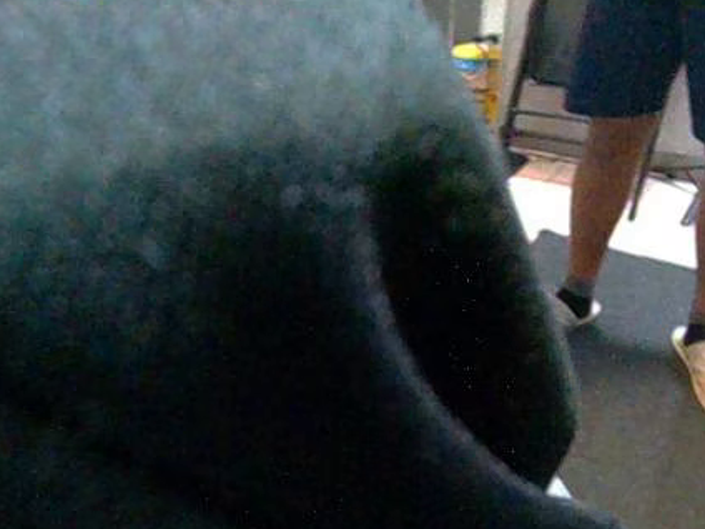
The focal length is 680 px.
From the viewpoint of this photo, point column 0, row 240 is 2.1 inches away.
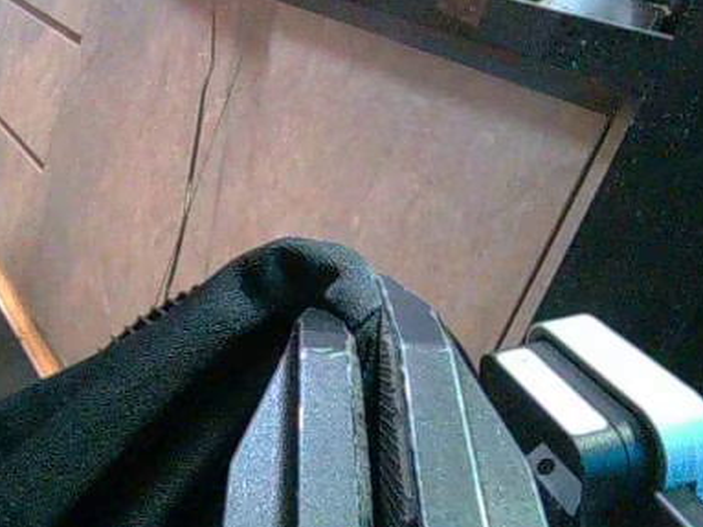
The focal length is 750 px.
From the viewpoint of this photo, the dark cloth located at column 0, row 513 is 3.7 inches away.
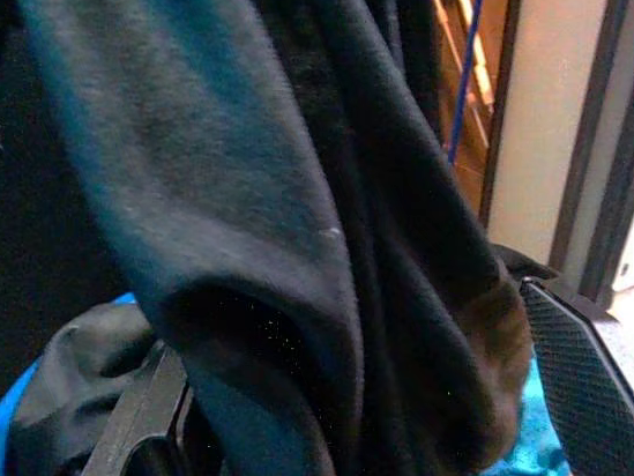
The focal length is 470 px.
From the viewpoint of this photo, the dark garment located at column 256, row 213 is 2.4 inches away.
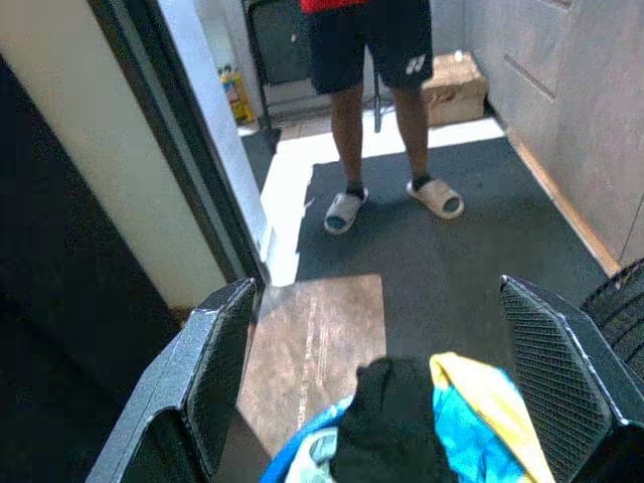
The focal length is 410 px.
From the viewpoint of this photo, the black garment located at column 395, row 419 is 14.9 inches away.
